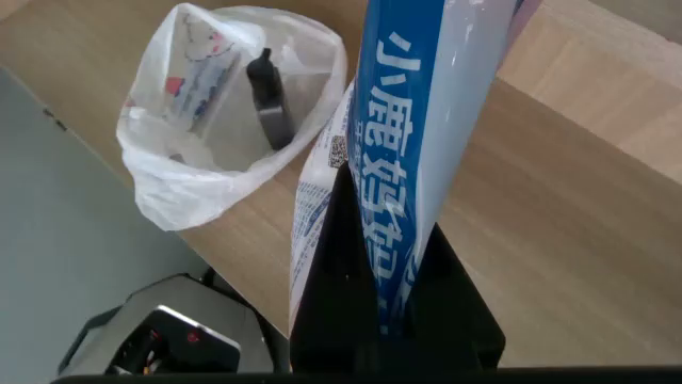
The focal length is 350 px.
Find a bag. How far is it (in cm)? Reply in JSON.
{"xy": [199, 156], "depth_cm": 44.9}
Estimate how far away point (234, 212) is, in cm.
46.6
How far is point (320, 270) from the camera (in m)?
0.077
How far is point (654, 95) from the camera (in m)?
0.407
